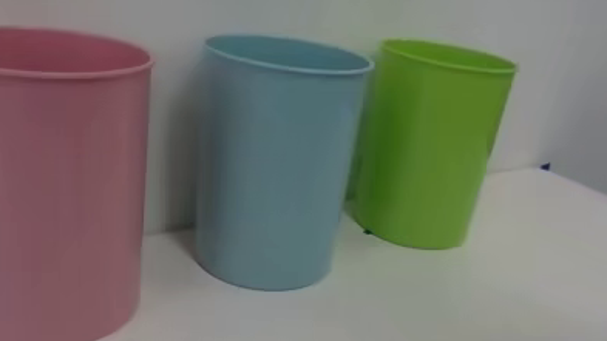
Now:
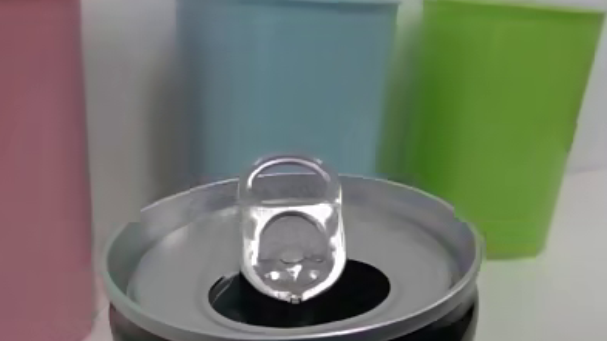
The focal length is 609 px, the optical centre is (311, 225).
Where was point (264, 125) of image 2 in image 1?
[273, 160]
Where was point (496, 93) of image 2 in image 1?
[434, 127]
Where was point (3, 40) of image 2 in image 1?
[111, 113]
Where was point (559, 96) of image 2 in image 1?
[480, 130]
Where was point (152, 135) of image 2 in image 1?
[166, 152]
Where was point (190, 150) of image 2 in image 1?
[210, 172]
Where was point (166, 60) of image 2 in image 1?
[180, 95]
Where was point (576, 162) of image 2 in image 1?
[491, 165]
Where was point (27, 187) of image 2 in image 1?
[114, 210]
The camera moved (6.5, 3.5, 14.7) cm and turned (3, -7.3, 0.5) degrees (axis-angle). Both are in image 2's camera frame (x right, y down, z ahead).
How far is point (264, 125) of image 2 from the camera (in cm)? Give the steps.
Same point in image 1: (273, 160)
Lens distortion: small
With the camera's turn undone = (273, 160) rotated by (-3, 7.3, -0.5) degrees = (350, 192)
Shift in x = 350 - 264 = 86 px
Pixels from centre = 350 - 311 = 39 px
Depth = (focal length * move right - pixels from centre * move ahead) / shift = (609 * 6.5 - 39 * 14.7) / 86 = (3958.5 - 573.3) / 86 = 3385.2 / 86 = 39.4 cm
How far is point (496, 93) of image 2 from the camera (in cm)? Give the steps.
Same point in image 1: (434, 127)
Lens distortion: small
With the camera's turn undone = (434, 127) rotated by (-3, 7.3, -0.5) degrees = (515, 155)
Shift in y = 155 - 93 = 62 px
Pixels from centre = 155 - 225 = -70 px
Depth = (focal length * move down - pixels from centre * move ahead) / shift = (609 * 3.5 - (-70) * 14.7) / 62 = (2131.5 - (-1029)) / 62 = 3160.5 / 62 = 51.0 cm
